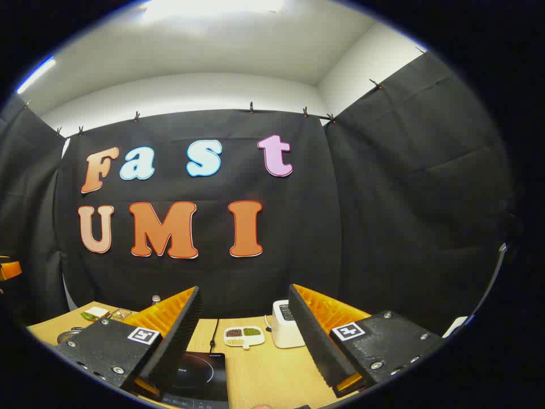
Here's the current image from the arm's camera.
Question: How long would a straight line from the spot at pixel 160,188 to the white toaster at 286,330 be (inches)?
Answer: 35.2 inches

Question: Camera-wise, the white toaster at 286,330 or the spot at pixel 265,320, which is closer?
Answer: The white toaster at 286,330

Question: Which sits closer to the camera, the spot at pixel 158,191 or the spot at pixel 254,99, in this frame?
Answer: The spot at pixel 158,191

Question: Checking: how far is the spot at pixel 160,188 from my camera right now (inches)?
Answer: 30.9 inches

Question: camera to the spot at pixel 131,240 distance pls
Measure in inches.
Answer: 27.1 inches

